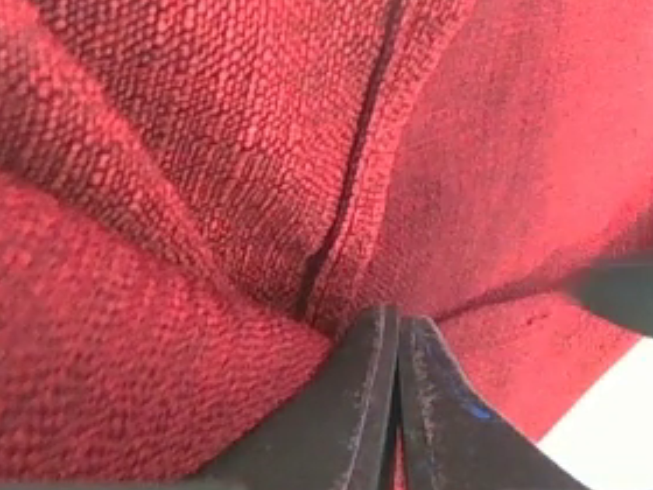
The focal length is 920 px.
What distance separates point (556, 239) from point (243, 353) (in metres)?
0.126

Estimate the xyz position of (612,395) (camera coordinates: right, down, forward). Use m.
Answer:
(0.115, 0.060, 0.359)

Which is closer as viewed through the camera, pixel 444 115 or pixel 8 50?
pixel 8 50

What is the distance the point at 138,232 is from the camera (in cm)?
10.1

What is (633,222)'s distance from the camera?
0.860 ft

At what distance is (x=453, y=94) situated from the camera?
0.507 feet

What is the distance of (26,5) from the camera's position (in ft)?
0.269

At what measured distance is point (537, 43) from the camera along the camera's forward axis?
0.173 metres

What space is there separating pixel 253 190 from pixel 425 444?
4.2 cm

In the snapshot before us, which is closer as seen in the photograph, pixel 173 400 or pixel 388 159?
pixel 173 400

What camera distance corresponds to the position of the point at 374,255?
0.150m

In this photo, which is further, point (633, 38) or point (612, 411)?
point (612, 411)

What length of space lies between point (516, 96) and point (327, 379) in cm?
8.7

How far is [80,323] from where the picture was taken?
0.093 m

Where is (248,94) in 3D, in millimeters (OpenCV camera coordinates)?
(-9, -18, 107)

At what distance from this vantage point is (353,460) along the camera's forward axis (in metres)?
0.086
